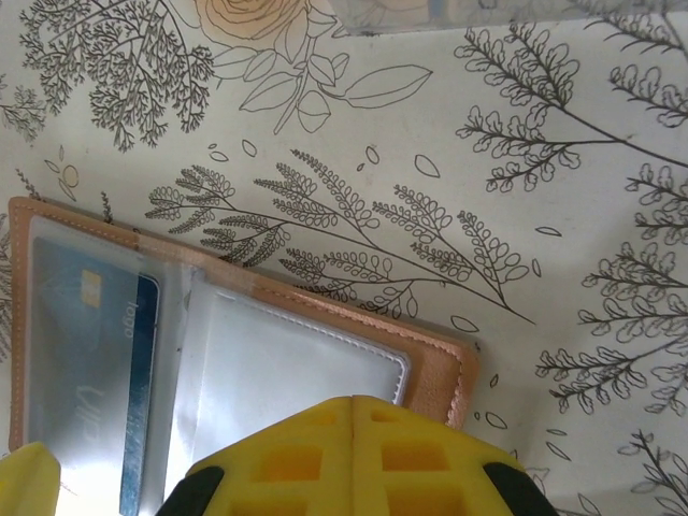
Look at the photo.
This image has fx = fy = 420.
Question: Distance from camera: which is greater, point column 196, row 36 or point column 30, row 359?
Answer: Point column 30, row 359 is deeper.

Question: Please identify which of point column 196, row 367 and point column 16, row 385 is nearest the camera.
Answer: The closer one is point column 196, row 367.

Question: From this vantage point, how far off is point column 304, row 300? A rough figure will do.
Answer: I'd say 108 millimetres.

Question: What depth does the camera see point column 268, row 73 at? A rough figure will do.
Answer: 106 millimetres or so.

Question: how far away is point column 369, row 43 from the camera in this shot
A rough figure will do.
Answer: The camera is 96 millimetres from point column 369, row 43.

